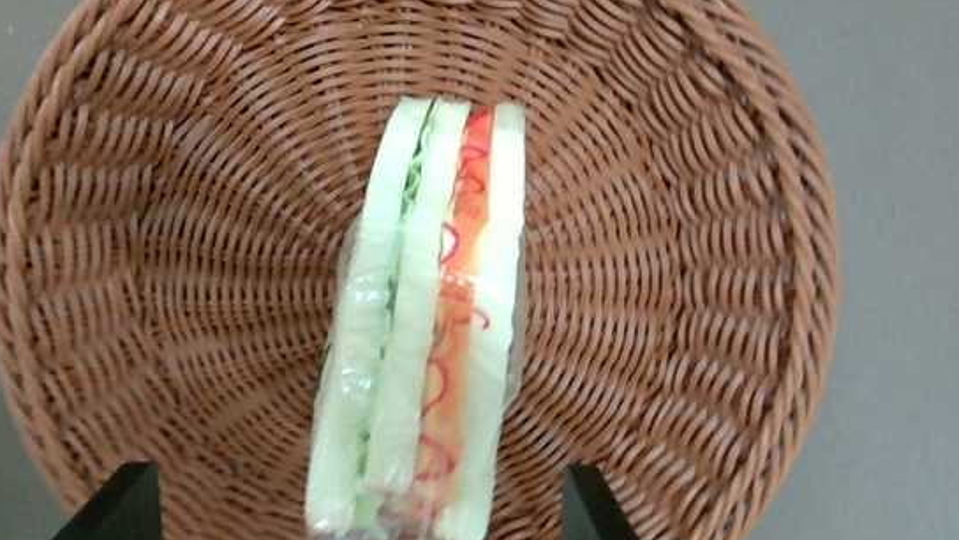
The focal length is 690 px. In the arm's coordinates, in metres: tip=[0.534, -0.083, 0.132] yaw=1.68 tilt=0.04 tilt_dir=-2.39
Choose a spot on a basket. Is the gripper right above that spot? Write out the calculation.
Basket: pixel (166, 90)
Where the gripper would land: (368, 465)
Offset right in the picture ≈ -0.081 m
Offset up in the picture ≈ 0.101 m
Picture right, in the arm's axes = (cos(yaw), sin(yaw)) = (cos(1.68), sin(1.68)) = (-0.109, 0.994)
Picture up, in the arm's axes = (-sin(yaw), cos(yaw)) = (-0.994, -0.109)
Move = offset right × picture right + offset up × picture up = -0.081 × (-0.109, 0.994) + 0.101 × (-0.994, -0.109) = (-0.092, -0.092) m
Target = tip + move = (0.534, -0.083) + (-0.092, -0.092) = (0.442, -0.175) m
Distance to move = √((-0.092)² + (-0.092)²) = 0.130 m
Lined up (within 0.02 m)? 0.130 ≥ 0.02, so no
